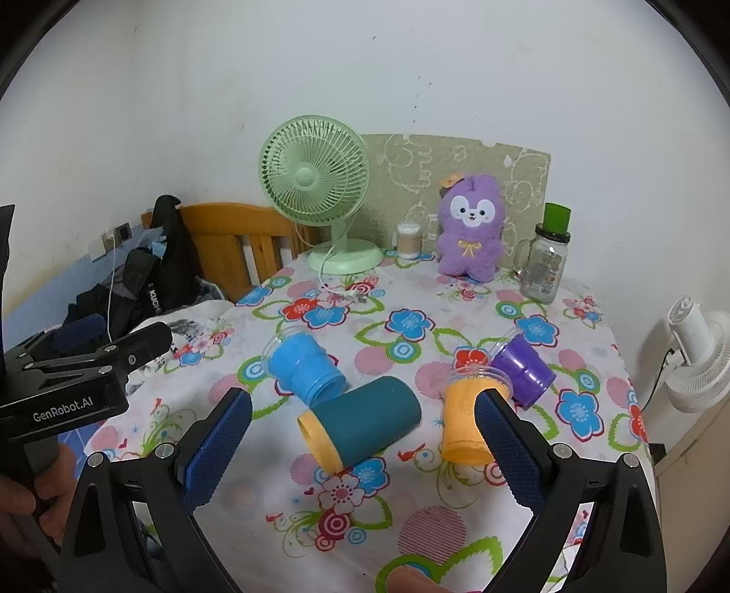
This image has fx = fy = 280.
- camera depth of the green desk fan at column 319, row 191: 45.5 centimetres
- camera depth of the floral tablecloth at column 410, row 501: 21.1 centimetres
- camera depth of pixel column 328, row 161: 42.2 centimetres
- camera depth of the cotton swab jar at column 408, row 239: 61.5 centimetres
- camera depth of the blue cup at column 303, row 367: 28.6 centimetres
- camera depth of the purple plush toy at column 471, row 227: 49.7 centimetres
